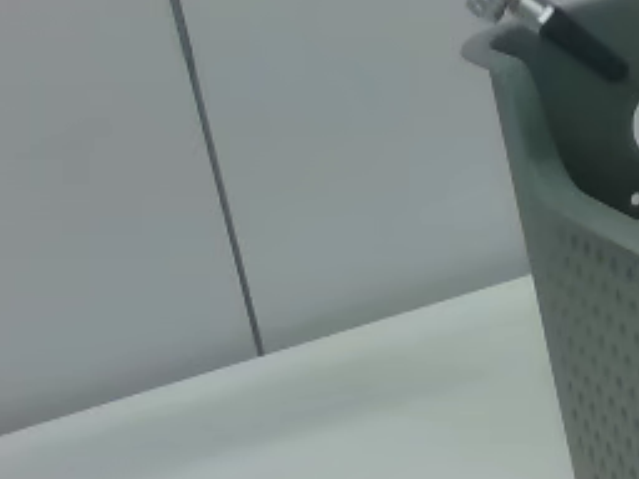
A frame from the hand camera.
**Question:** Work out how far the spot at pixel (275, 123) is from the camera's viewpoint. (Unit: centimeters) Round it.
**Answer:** Approximately 83 centimeters.

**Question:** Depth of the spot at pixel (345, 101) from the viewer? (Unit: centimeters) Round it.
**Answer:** Looks like 84 centimeters.

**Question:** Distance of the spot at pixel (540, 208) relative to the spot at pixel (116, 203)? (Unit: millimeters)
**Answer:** Estimated: 384 millimeters.

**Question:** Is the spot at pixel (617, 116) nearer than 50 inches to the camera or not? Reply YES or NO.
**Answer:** YES.

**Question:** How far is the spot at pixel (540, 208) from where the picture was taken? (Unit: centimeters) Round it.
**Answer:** That's 49 centimeters.

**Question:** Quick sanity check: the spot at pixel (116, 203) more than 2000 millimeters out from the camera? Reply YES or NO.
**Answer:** NO.

